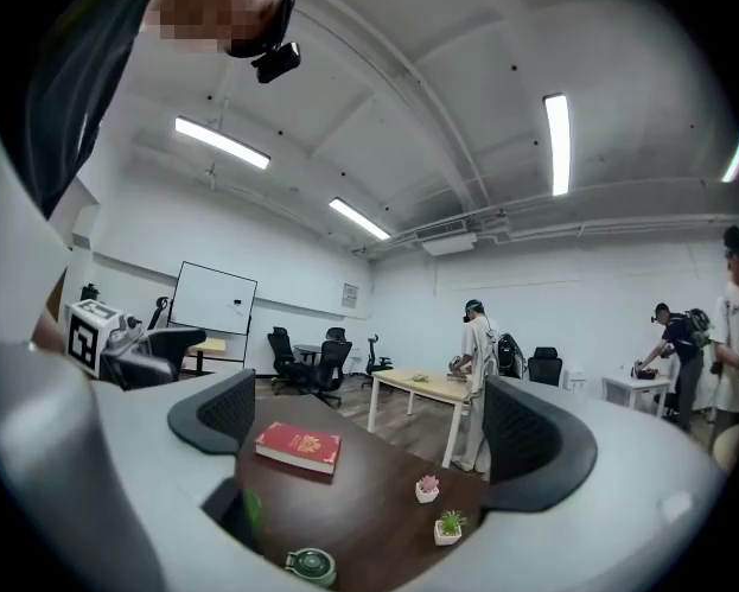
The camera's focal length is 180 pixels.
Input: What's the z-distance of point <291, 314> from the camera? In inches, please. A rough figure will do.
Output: 133 inches
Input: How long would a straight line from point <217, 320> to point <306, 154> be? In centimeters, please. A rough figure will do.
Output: 284 centimeters
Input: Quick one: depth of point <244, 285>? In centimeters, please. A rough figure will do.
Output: 258 centimeters
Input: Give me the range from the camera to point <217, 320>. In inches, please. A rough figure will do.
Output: 88 inches
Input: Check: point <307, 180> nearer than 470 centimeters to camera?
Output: yep
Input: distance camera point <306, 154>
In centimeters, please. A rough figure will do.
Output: 207 centimeters
